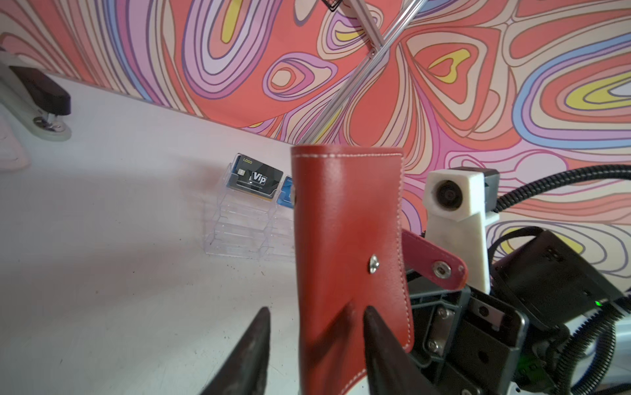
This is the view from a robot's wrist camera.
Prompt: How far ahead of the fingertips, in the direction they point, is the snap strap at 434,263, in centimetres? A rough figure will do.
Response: 3

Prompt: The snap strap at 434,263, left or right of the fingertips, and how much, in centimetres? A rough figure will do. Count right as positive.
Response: 7

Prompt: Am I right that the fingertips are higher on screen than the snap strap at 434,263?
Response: no

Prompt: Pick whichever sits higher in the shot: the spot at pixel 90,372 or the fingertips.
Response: the fingertips

